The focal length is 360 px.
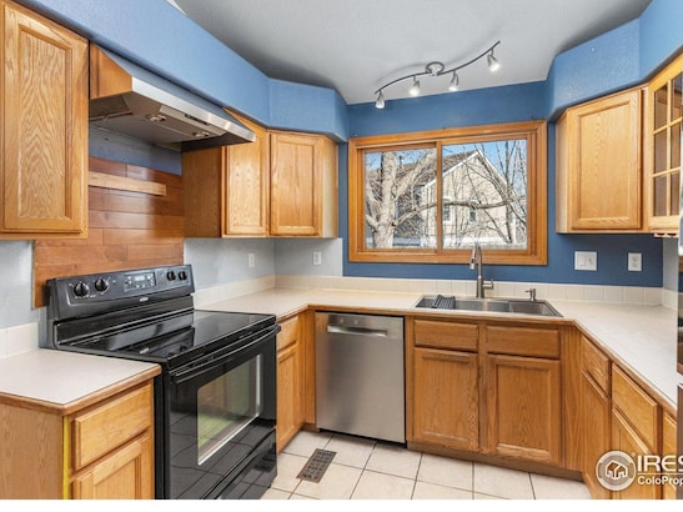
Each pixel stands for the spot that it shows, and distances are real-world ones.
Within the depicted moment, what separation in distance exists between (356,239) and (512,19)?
5.81ft

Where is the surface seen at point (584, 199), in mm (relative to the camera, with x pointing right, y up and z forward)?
(1420, 333, 2079)

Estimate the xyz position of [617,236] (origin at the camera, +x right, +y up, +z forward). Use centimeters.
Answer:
(180, 13, 233)

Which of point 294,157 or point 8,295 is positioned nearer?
point 8,295

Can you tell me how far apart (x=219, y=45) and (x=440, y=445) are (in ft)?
8.51

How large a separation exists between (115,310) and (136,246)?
14.5 inches

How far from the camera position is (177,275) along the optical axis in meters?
2.15

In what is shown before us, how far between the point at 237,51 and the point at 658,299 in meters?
3.07

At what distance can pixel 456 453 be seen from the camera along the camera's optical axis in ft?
7.18

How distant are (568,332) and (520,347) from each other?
10.3 inches

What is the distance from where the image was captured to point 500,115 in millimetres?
2595

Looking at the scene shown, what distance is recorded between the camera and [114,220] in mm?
1839

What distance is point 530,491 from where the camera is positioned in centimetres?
192

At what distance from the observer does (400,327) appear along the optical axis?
224 cm

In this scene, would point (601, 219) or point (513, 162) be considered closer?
point (601, 219)

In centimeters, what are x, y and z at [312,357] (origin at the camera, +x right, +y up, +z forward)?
(-19, -67, 243)

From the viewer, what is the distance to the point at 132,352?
1432 millimetres

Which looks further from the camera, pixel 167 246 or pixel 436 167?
pixel 436 167

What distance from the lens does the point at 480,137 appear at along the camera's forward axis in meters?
2.68

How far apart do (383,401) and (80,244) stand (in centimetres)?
184

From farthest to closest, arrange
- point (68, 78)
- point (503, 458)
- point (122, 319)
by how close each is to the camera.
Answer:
point (503, 458), point (122, 319), point (68, 78)

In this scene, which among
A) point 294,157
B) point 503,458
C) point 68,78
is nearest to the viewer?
point 68,78

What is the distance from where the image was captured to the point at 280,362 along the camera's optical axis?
218 cm
